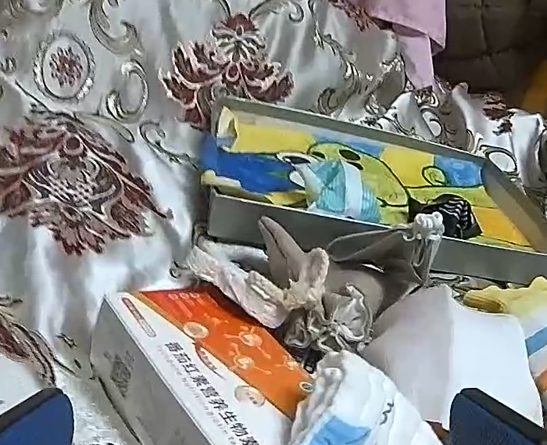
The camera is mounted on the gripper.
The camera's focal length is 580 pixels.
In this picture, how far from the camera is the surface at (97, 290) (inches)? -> Maybe 13 in.
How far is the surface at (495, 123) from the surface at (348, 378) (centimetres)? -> 65 cm or so.
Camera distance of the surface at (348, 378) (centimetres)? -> I'd estimate 23 cm.
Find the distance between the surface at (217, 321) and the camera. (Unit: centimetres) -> Roughly 30 cm from the viewpoint.
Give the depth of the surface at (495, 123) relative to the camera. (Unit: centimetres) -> It's 78 cm away.
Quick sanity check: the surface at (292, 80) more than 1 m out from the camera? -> Nope.
